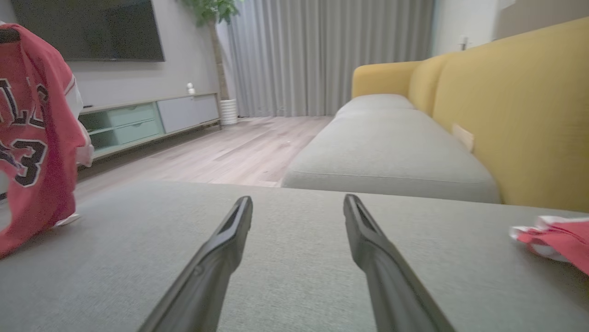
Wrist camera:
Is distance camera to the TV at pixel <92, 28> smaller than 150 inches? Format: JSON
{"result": true}

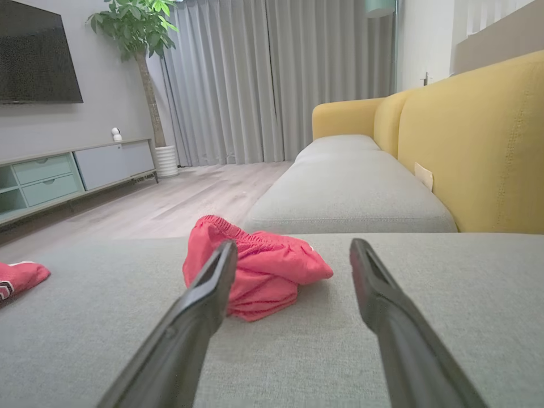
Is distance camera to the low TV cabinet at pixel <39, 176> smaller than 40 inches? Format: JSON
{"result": false}

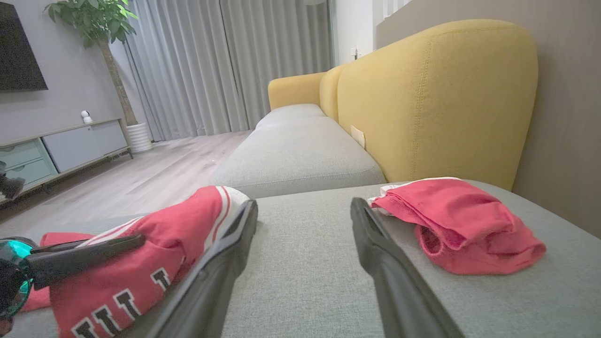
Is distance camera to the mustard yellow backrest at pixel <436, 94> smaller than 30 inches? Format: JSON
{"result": true}

